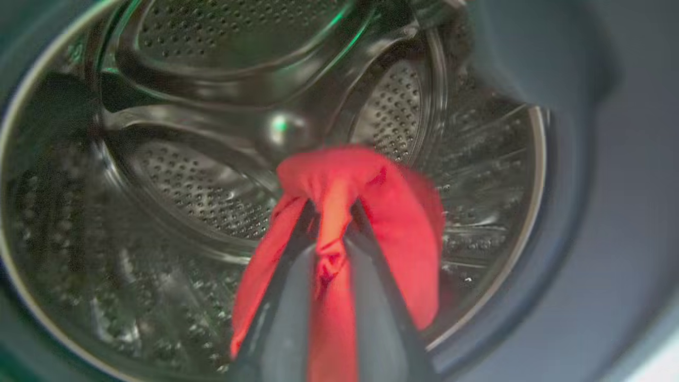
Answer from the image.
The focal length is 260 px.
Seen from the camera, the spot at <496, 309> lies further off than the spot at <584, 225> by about 3 inches.
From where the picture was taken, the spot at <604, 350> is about 6 inches away.
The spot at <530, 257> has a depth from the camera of 8 inches.
